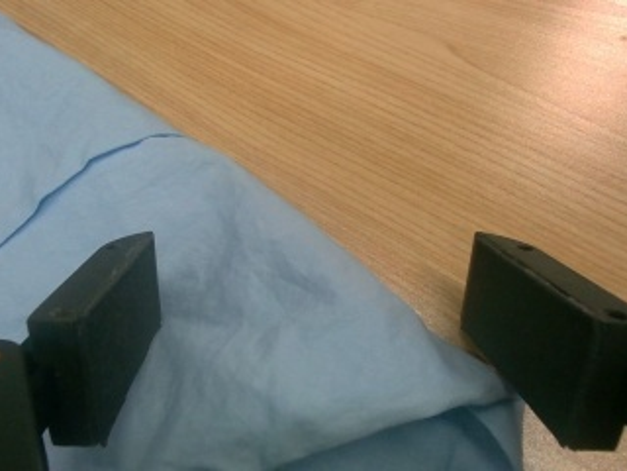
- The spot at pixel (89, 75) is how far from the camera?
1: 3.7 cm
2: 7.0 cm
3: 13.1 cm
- 3
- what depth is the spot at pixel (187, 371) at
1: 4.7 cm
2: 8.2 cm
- 2
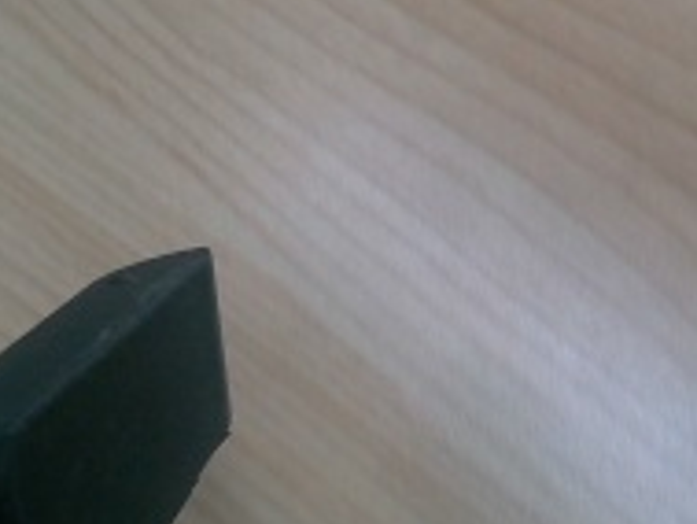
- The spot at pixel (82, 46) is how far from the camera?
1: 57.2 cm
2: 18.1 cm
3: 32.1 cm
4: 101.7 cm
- 2
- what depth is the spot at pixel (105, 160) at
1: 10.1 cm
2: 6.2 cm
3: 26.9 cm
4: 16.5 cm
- 4
